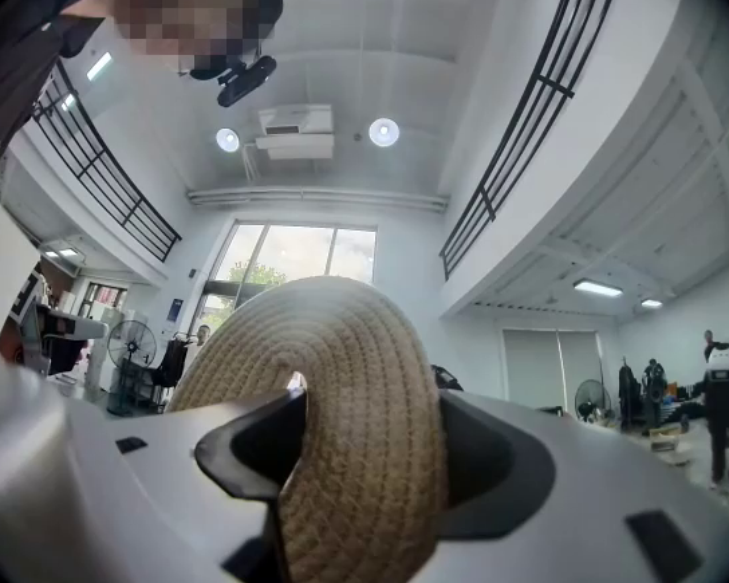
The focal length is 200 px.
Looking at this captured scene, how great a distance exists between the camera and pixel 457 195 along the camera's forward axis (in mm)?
3297

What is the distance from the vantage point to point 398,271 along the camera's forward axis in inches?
141.15

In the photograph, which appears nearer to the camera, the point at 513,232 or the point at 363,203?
the point at 513,232

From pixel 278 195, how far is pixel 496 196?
4.07 m

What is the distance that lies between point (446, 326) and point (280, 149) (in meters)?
4.55

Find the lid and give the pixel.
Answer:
(335, 424)

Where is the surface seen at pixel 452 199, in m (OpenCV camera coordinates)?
(1.701, -1.810, 3.540)

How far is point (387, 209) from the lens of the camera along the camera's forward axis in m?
4.17

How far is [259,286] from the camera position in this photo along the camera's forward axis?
3.63m

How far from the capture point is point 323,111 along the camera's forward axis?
2.77m

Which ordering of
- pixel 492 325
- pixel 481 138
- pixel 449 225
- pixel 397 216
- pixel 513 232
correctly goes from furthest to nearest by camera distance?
pixel 397 216 > pixel 449 225 > pixel 492 325 > pixel 481 138 > pixel 513 232

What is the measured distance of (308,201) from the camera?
13.659ft

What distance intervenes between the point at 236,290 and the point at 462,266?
13.060ft

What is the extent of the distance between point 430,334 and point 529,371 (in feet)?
6.84

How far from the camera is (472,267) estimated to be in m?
2.28

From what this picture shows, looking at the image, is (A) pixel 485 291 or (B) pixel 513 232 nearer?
(B) pixel 513 232

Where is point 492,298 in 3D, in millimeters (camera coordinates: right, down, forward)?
(2099, 106, 2968)

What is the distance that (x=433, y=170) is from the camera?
163.12 inches
